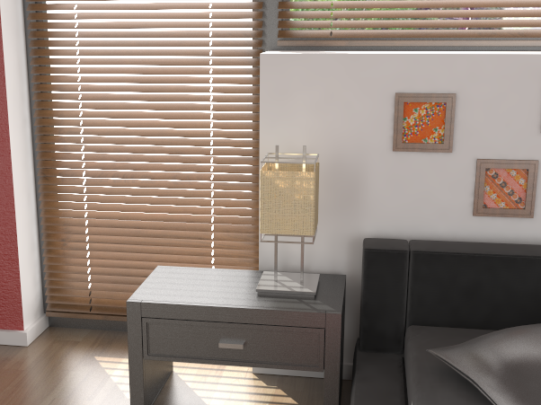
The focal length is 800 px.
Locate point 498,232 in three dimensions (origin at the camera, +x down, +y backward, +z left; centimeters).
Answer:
(10, -283, -79)

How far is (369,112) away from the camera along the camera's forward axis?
2.79 meters

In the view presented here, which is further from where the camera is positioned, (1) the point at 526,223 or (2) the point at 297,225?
(1) the point at 526,223

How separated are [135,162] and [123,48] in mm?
450

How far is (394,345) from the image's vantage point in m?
2.77

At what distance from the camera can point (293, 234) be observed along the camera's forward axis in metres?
2.61

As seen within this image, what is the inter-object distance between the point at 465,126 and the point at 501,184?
0.24m

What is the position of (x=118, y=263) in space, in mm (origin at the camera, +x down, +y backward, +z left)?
(258, -3335, 644)

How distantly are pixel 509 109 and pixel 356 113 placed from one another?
51 cm

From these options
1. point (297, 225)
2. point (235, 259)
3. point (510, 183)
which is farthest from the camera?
point (235, 259)

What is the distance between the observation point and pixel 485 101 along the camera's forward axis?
2734mm

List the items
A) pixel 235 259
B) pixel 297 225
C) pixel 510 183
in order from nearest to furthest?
pixel 297 225 → pixel 510 183 → pixel 235 259

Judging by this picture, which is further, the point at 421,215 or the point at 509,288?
the point at 421,215

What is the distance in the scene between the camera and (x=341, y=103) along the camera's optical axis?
2795 millimetres

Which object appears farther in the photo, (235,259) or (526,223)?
(235,259)

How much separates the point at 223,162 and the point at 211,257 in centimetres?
41

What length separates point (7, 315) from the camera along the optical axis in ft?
10.7

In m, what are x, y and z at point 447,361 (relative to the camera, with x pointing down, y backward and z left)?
(0.46, -2.29, -0.50)

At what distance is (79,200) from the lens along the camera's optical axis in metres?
3.28

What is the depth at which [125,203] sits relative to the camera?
3255 mm

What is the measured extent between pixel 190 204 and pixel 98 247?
0.45 m

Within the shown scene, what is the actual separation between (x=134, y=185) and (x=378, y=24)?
1.15 meters

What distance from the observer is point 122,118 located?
3.18 meters
